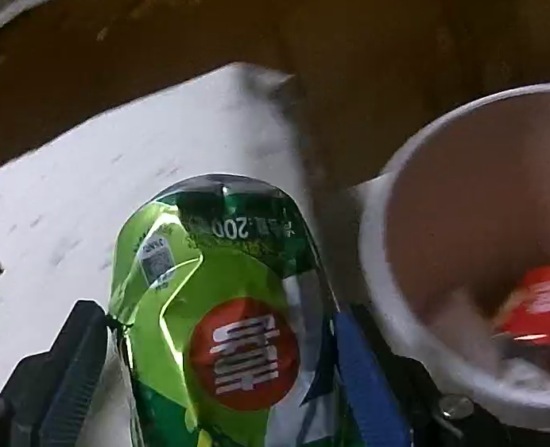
<question>Is the point at (63, 257) farther from the camera than the point at (536, 70), or is it the other way around?</question>
<answer>the point at (536, 70)</answer>
<question>between the point at (34, 36) and the point at (229, 144) which is further from camera</question>
<answer>the point at (34, 36)</answer>
<question>If I drew a straight line from the point at (497, 412) to the point at (229, 144), how long would it be?</question>
<answer>28.5 centimetres</answer>
<question>Which is at less depth: the point at (292, 333) or the point at (507, 297)?</question>
<answer>the point at (292, 333)</answer>
<question>Give the 3D distance separating the point at (292, 333) and the point at (536, 70).</question>
<answer>69.1 centimetres</answer>
<question>Tell me how far into the scene the point at (497, 412) sits, measured from the camera.</question>
<answer>17.0 centimetres</answer>
